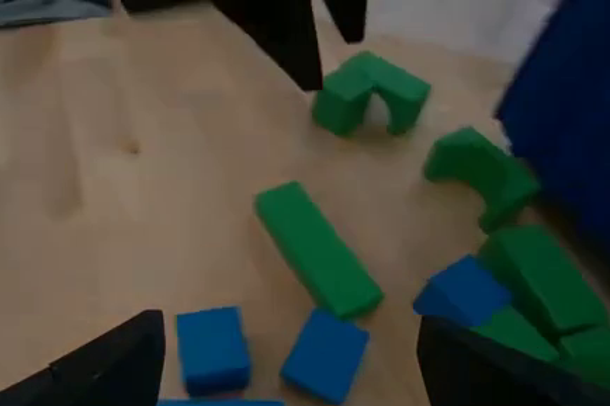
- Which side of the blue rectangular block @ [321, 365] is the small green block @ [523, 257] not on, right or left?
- left
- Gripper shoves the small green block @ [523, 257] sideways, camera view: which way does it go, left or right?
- right
